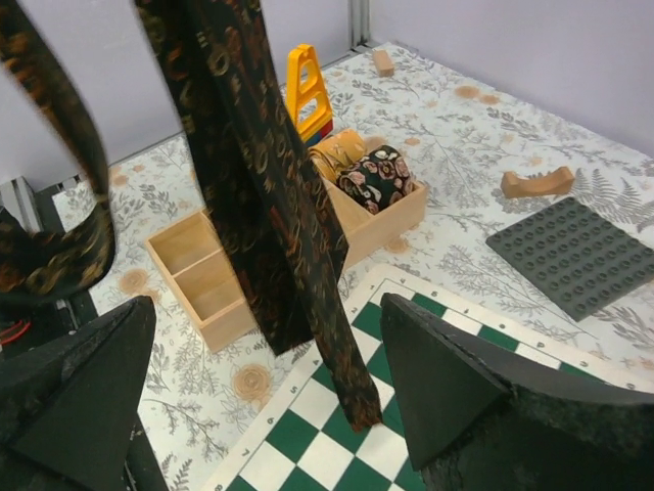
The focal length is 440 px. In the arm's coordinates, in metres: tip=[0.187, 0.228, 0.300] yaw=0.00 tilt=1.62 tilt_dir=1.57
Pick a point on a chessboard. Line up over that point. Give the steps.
Chessboard: at (298, 452)
Where the gripper would land: below the picture
Gap right in the picture ≈ -0.023 m
Gap up in the picture ≈ 0.047 m
Picture right, in the arm's axes = (cos(yaw), sin(yaw)) = (cos(0.00), sin(0.00)) = (1.000, 0.000)
Picture up, in the arm's axes = (-sin(yaw), cos(yaw)) = (0.000, 1.000)
Move = gap right · picture right + gap up · picture up = -0.023 · (1.000, 0.000) + 0.047 · (0.000, 1.000) = (-0.023, 0.047) m
Goal = tip + move = (0.187, 0.228) + (-0.023, 0.047) = (0.164, 0.275) m
Distance to move = √((-0.023)² + 0.047²) = 0.052 m
Lined up before the move (within 0.02 m)? 0.052 ≥ 0.02, so no
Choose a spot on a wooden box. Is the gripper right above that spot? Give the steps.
Wooden box: at (184, 250)
Where the gripper would land: below the picture
Gap right in the picture ≈ -0.157 m
Gap up in the picture ≈ 0.293 m
Picture right, in the arm's axes = (cos(yaw), sin(yaw)) = (cos(0.00), sin(0.00)) = (1.000, 0.000)
Picture up, in the arm's axes = (-sin(yaw), cos(yaw)) = (0.000, 1.000)
Move = gap right · picture right + gap up · picture up = -0.157 · (1.000, 0.000) + 0.293 · (0.000, 1.000) = (-0.157, 0.293) m
Goal = tip + move = (0.187, 0.228) + (-0.157, 0.293) = (0.030, 0.521) m
Distance to move = √((-0.157)² + 0.293²) = 0.332 m
Lined up (within 0.02 m)? 0.332 ≥ 0.02, so no
